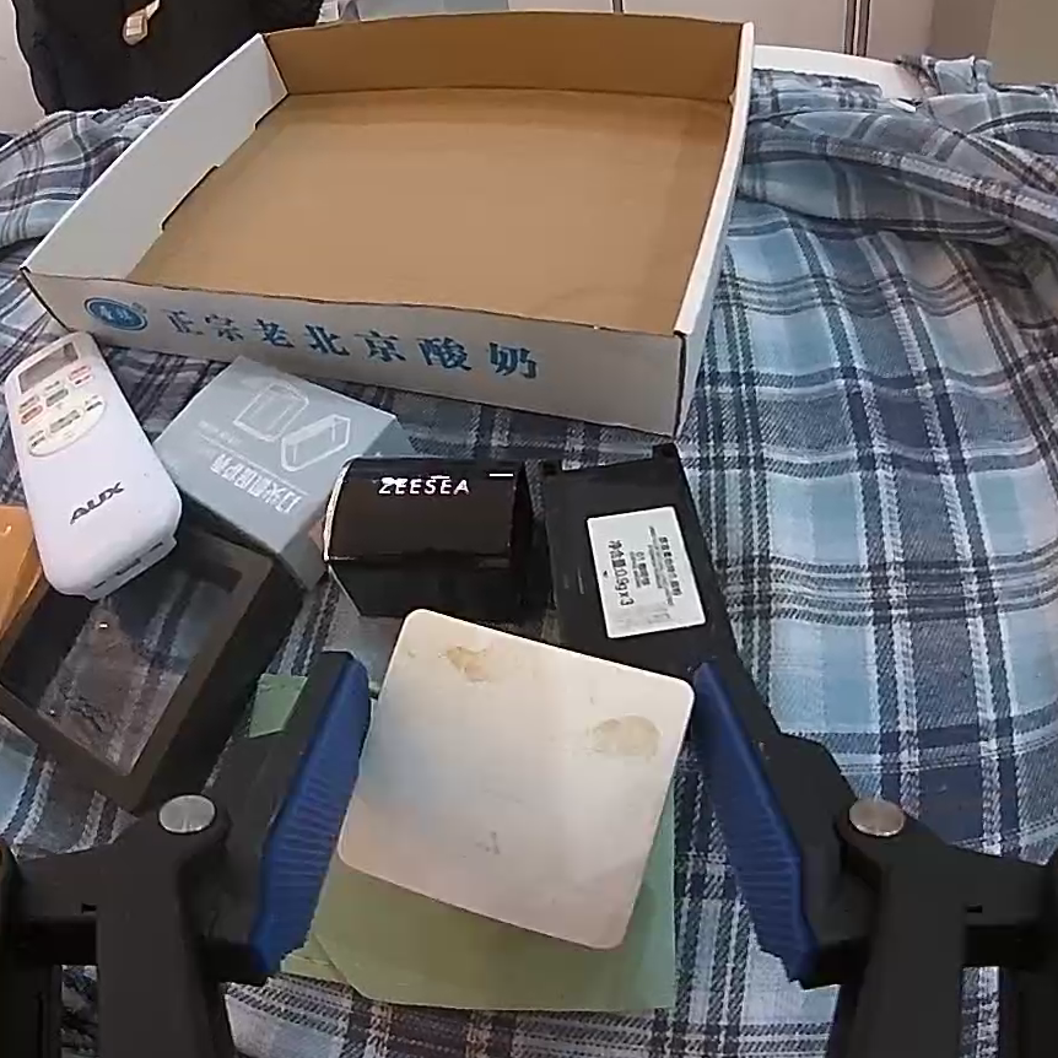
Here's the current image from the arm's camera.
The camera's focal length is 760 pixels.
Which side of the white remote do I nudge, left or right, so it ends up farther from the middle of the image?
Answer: right
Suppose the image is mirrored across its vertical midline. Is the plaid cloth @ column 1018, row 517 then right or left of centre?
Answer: left
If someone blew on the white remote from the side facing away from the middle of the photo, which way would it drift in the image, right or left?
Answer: right
